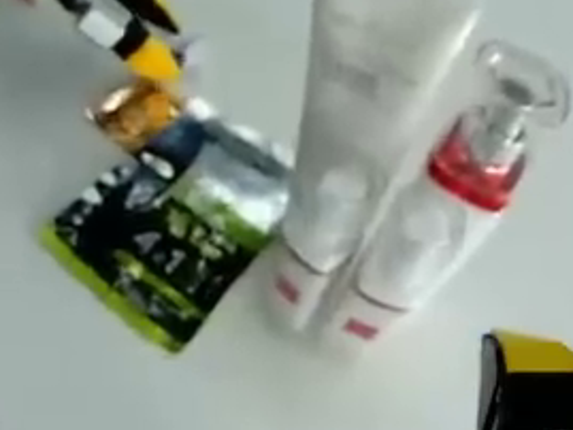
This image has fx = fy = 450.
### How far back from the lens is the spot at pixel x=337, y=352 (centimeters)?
24.4 centimeters

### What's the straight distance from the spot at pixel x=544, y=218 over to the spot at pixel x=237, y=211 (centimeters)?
23.9 centimeters

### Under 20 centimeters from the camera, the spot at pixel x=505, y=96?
Yes

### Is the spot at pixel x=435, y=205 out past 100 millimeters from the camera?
Yes

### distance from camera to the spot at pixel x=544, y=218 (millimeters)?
320 millimeters

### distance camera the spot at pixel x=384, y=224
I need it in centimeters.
17.0 centimeters

